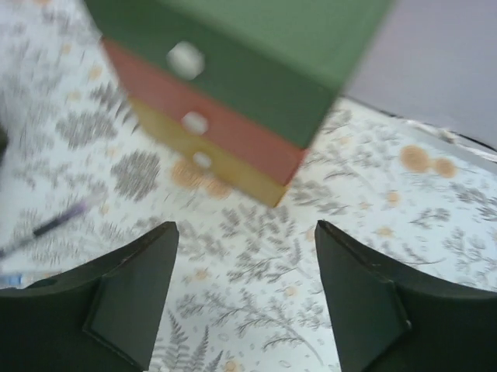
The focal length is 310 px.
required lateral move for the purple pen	Left
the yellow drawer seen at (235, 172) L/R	Left
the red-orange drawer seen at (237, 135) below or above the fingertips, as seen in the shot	Above
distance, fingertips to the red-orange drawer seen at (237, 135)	11 centimeters
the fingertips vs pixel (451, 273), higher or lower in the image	Higher
